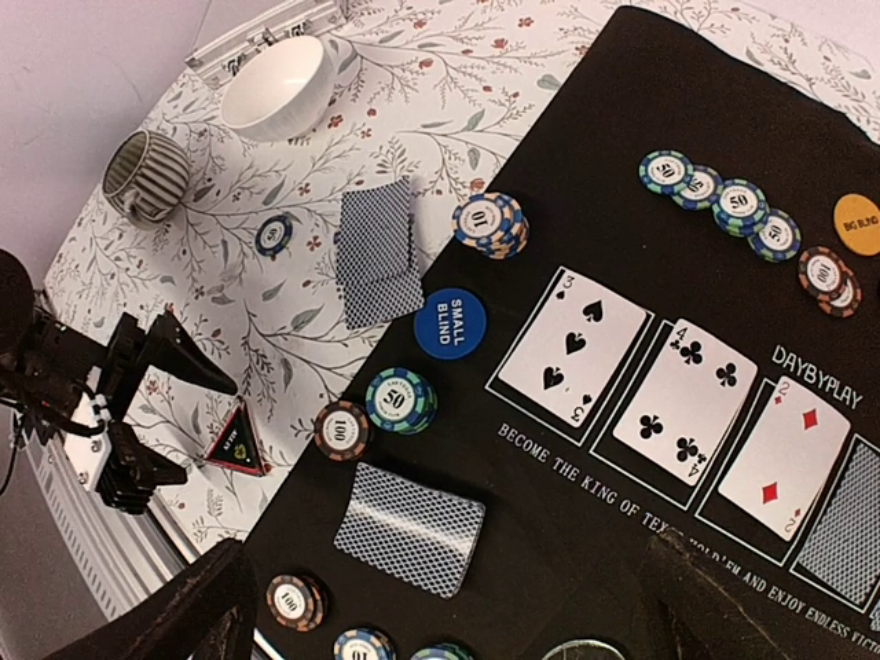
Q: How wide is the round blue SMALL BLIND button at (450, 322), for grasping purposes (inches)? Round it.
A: 2
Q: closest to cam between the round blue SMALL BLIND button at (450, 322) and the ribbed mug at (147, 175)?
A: round blue SMALL BLIND button
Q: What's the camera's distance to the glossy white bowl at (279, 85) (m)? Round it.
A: 0.42
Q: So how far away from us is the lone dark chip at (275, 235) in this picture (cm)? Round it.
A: 39
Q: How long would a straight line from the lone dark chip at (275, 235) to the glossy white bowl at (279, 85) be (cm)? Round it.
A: 17
